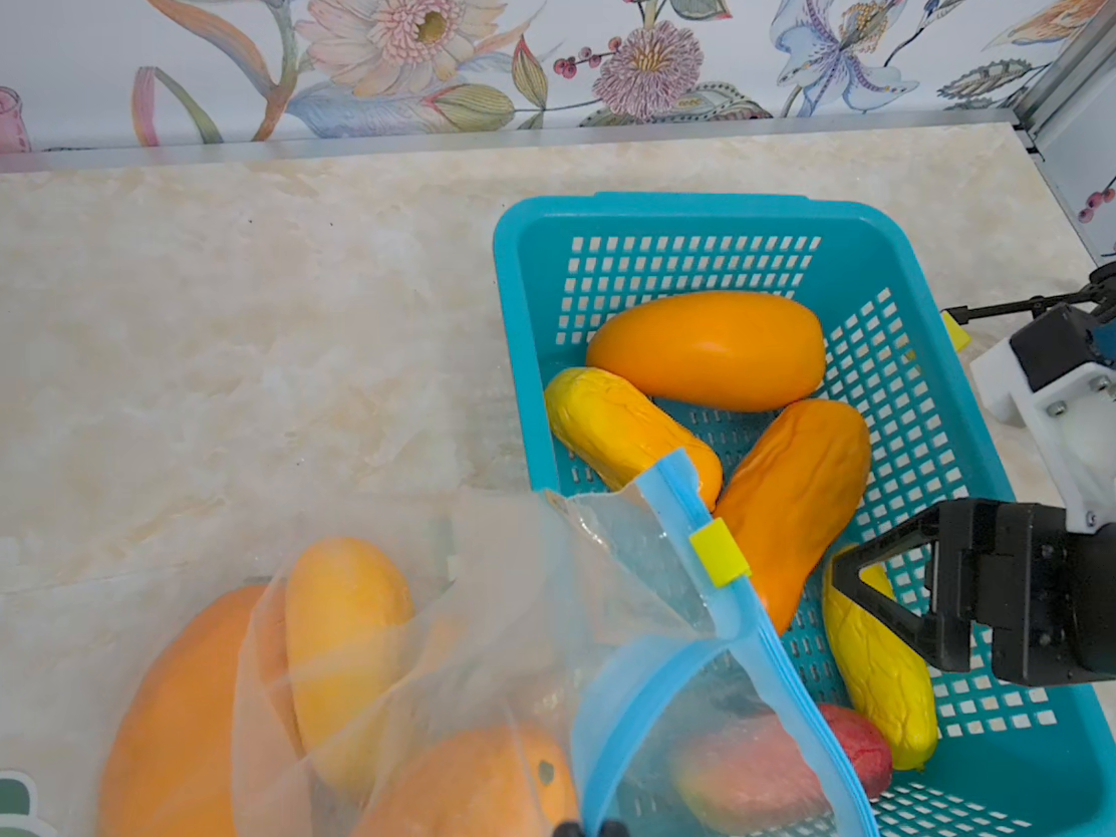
**Question:** If a robot used the yellow fruit seen at column 886, row 678's position as its estimate of where the large orange mango seen at column 706, row 348 is, which way would that estimate be off in the image, left or right?
**Answer:** Right

**Question:** Splitting the image with a vertical line between the yellow fruit seen at column 886, row 678 and the large orange mango seen at column 706, row 348, is the large orange mango seen at column 706, row 348 in the left or right part?
**Answer:** Left

